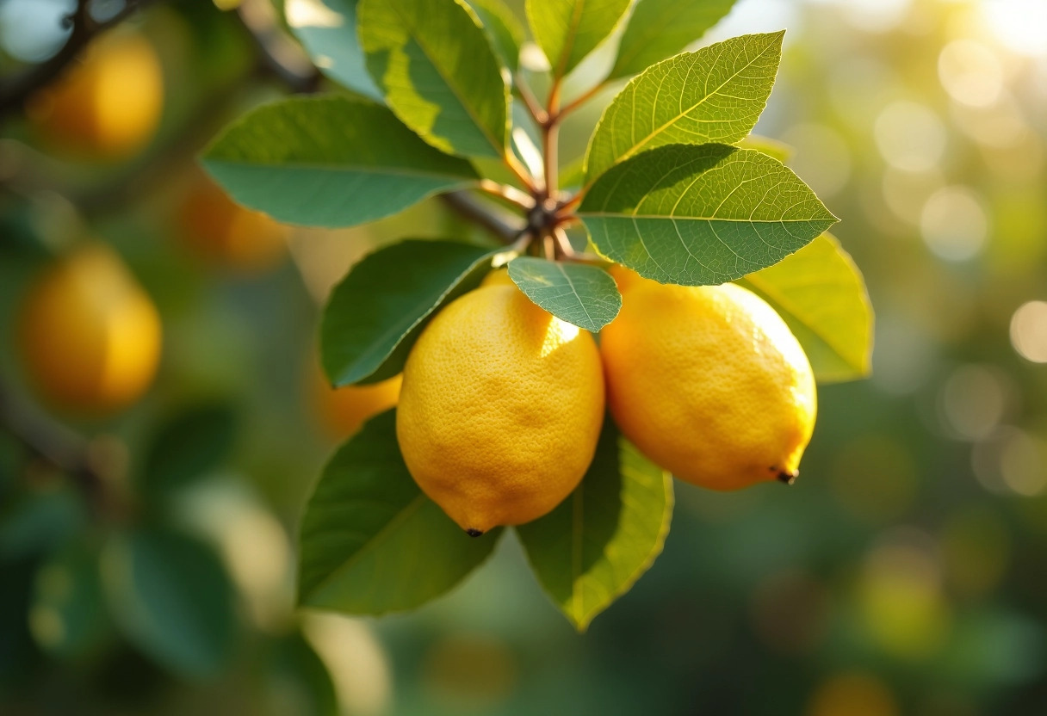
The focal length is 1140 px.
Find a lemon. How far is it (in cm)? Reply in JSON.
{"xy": [499, 410], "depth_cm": 33.0}
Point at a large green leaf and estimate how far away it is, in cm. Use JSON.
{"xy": [329, 163], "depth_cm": 40.2}
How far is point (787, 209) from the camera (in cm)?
33.0
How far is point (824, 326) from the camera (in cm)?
41.3
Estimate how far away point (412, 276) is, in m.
0.40
